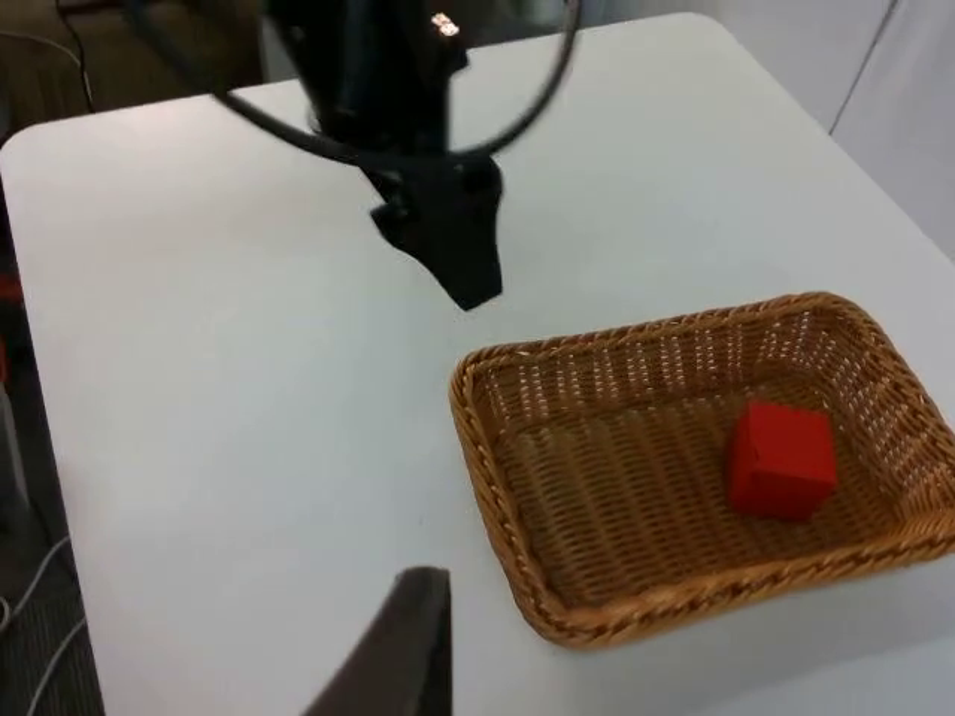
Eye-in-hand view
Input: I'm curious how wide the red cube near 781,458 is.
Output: 6.3 cm.
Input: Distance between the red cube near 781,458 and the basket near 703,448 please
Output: 7.2 cm.
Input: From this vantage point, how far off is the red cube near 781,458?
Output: 53.7 cm.
